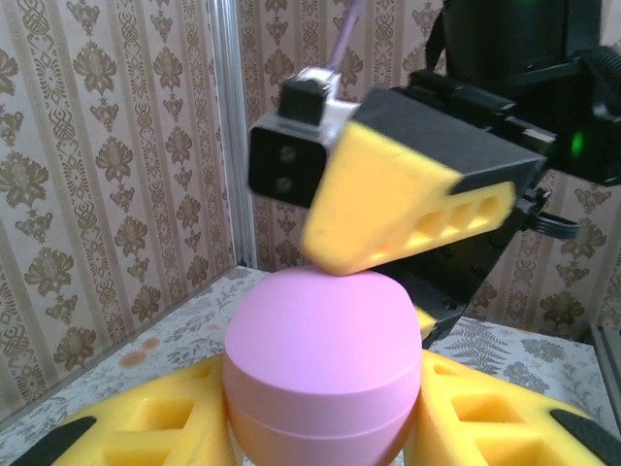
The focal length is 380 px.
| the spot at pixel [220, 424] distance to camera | 2.6in |
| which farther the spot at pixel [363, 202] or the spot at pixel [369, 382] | the spot at pixel [363, 202] |
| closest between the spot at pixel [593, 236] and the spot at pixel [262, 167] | the spot at pixel [262, 167] |
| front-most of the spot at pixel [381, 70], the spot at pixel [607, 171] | the spot at pixel [607, 171] |
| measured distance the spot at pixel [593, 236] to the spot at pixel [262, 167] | 25.0in |
